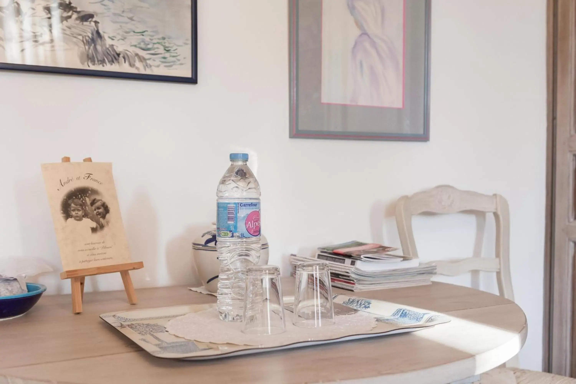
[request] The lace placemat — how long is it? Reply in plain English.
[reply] Estimated 0.28 metres.
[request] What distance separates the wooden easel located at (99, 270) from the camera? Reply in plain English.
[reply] The camera is 1.22 metres from the wooden easel located at (99, 270).
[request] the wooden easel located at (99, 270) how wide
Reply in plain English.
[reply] About 0.13 metres across.
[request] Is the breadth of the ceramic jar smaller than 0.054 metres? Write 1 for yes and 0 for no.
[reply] 0
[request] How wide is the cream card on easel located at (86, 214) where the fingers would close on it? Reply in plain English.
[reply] Close to 0.10 metres.
